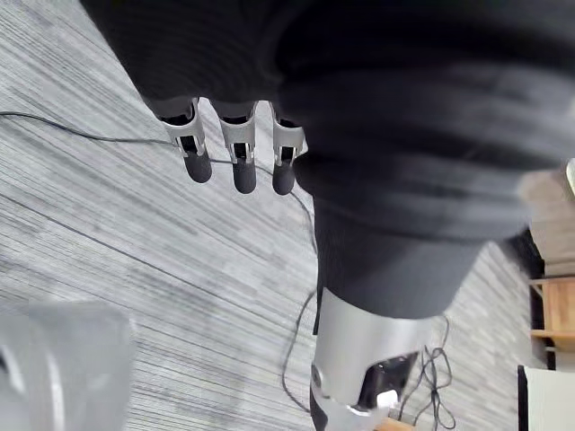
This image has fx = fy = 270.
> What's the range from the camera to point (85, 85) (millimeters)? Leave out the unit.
575
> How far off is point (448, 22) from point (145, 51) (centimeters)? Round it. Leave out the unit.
7
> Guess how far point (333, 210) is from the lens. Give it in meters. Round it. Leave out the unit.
0.07
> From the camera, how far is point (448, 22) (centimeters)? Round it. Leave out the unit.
4
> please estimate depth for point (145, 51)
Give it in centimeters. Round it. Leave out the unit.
7
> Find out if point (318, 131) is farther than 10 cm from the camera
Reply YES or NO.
NO
